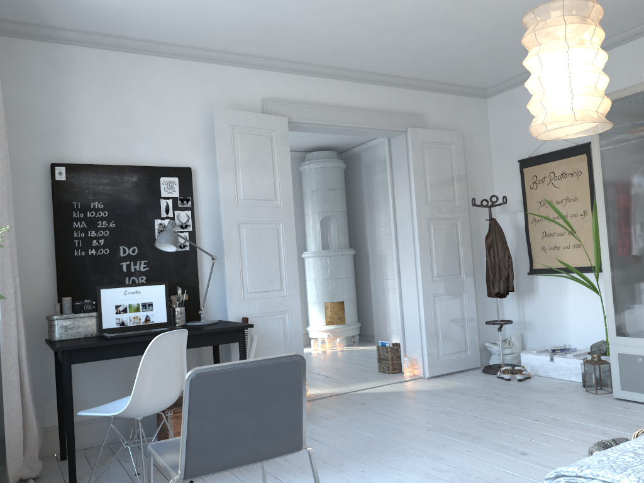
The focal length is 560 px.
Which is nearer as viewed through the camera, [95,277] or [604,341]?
[95,277]

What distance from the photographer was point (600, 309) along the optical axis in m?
4.87

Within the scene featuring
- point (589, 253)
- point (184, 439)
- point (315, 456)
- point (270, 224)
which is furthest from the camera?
point (589, 253)

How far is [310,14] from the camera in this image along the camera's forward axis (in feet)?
12.5

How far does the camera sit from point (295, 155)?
8051 millimetres

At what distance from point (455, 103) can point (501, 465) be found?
3.81 meters

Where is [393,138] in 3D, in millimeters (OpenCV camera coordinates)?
(698, -1106, 5454)

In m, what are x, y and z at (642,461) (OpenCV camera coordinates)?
(0.71, 0.47, 1.24)

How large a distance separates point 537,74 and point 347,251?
5.41 metres

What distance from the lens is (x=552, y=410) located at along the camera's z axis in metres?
3.82

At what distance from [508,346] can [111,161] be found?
3.98 meters

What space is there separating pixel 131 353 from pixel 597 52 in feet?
9.21

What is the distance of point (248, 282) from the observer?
4.25 metres

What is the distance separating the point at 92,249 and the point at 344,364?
3.32m

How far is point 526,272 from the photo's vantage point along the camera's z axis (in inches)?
218

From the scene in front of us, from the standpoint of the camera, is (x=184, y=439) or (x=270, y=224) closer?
(x=184, y=439)

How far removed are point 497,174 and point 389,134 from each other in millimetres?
1311

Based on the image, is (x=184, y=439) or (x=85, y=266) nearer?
(x=184, y=439)

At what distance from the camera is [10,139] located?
3.64m

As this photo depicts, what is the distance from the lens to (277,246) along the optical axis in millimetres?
4435

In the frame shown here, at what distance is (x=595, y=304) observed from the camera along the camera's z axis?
16.1ft

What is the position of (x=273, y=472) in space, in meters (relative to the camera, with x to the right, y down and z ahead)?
(-0.26, 1.19, 3.01)

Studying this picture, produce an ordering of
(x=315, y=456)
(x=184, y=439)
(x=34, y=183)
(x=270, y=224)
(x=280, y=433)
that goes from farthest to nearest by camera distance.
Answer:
1. (x=270, y=224)
2. (x=34, y=183)
3. (x=315, y=456)
4. (x=280, y=433)
5. (x=184, y=439)
